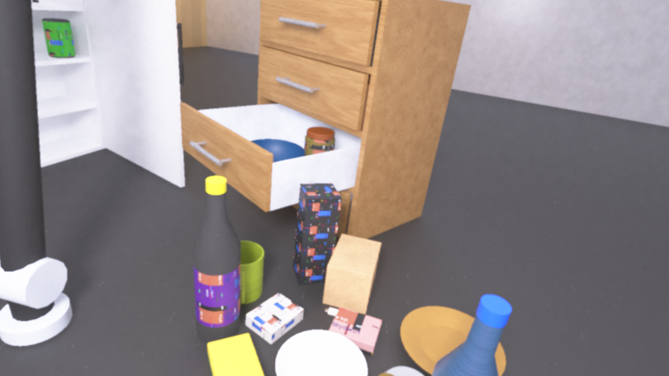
Any idea how far the bowl seen at x=321, y=365 is from the spot at pixel x=382, y=285, in m?
=> Roughly 0.270 metres in a straight line.
Tell me how far into the scene the box seen at x=315, y=231 sits, measured from the camera. (in m)
=> About 0.809 metres from the camera.
Can you measure the box seen at x=315, y=231 to the sponge seen at x=236, y=368, in m?
=> The distance is about 0.296 metres.
Order the spot at pixel x=574, y=200 and the sponge seen at x=236, y=368 by distance to the camera: which is closest?
=> The sponge seen at x=236, y=368 is the nearer one.
